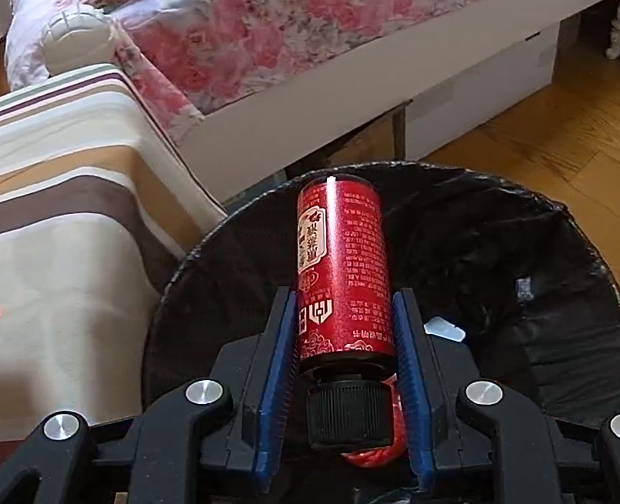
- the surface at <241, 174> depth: 78.4 cm
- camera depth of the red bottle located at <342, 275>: 11.2 cm
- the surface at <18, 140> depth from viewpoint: 29.4 cm
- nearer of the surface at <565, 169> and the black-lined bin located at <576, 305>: the black-lined bin located at <576, 305>
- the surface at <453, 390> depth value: 8.3 cm
